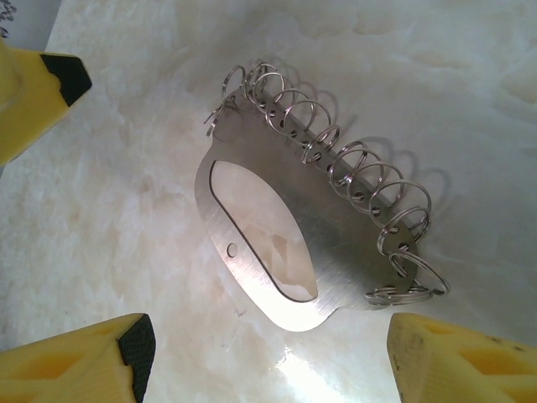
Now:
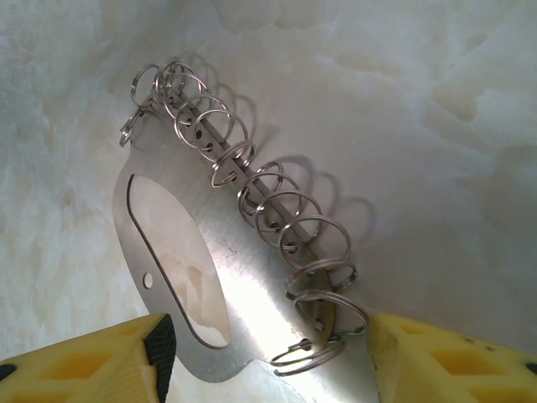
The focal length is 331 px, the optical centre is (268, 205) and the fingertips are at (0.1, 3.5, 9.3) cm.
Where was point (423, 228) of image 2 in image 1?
[494, 191]
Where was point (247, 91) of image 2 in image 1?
[327, 86]
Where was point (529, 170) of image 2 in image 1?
out of view
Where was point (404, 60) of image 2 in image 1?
[473, 57]
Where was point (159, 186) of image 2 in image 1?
[243, 169]
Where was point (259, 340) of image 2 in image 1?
[344, 291]
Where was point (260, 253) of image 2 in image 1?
[345, 218]
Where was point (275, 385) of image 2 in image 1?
[360, 327]
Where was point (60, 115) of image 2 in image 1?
[137, 114]
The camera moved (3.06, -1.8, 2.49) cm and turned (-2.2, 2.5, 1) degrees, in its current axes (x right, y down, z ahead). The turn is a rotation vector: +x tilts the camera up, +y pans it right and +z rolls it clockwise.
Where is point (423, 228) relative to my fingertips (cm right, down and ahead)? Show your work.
In image 1: (494, 191)
Lens distortion: small
Without the rotation = (494, 191) rotated by (2.2, -2.5, -1) degrees = (474, 175)
Parallax in y = 175 - 228 = -53 px
Pixels from centre = 175 - 205 = -30 px
Depth = (focal length × move down - pixels from centre × move ahead) / parallax = (331 × (-1.8) - (-30) × 2.49) / (-53) = (-595.8 - (-74.7)) / (-53) = -521.1 / (-53) = 9.8 cm
Right of the camera = (x - centre x) × depth / focal length = (423 - 268) × 9.8 / 331 = 4.6 cm
Down from the camera = (y - centre y) × depth / focal length = (228 - 205) × 9.8 / 331 = 0.7 cm
From the fingertips = (right, down, depth) - fingertips = (4.6, 0.7, 9.8) - (0.1, 3.5, 9.3) = (4.5, -2.8, 0.5) cm
Between the fingers? no
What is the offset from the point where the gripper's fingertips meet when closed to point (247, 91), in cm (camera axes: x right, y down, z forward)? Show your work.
In image 1: (327, 86)
Lens distortion: small
Without the rotation = (327, 86) rotated by (2.2, -2.5, -1) degrees = (311, 71)
Parallax in x = 311 - 247 = 64 px
Pixels from centre = 311 - 268 = 43 px
Depth = (focal length × move right - pixels from centre × move ahead) / parallax = (331 × 3.06 - 43 × 2.49) / 64 = (1012.86 - 107.07) / 64 = 905.79 / 64 = 14.2 cm
Right of the camera = (x - centre x) × depth / focal length = (247 - 268) × 14.2 / 331 = -0.9 cm
Down from the camera = (y - centre y) × depth / focal length = (91 - 205) × 14.2 / 331 = -4.9 cm
From the fingertips = (right, down, depth) - fingertips = (-0.9, -4.9, 14.2) - (0.1, 3.5, 9.3) = (-1.0, -8.4, 4.9) cm
Between the fingers? no
